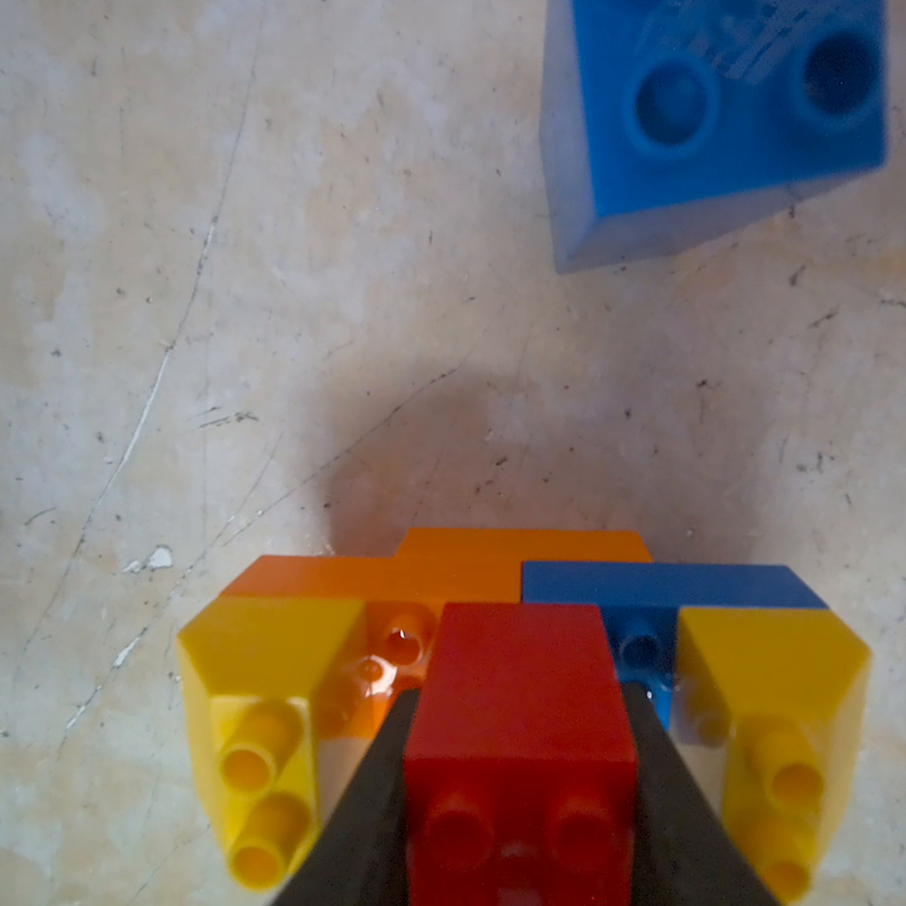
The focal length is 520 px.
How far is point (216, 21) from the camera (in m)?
0.11
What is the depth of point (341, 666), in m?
0.09
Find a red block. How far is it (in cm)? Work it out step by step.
Location: (520, 753)
Edges: (405, 754), (635, 754)
Apparent span = 635 − 405 = 230 px
True span ≈ 2.9 cm
Distance from the camera = focal length × true span / apparent span = 520 × 2.9 / 230 = 6.6 cm
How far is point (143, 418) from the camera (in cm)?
13.1
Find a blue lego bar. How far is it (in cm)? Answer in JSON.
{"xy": [639, 592], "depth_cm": 10.1}
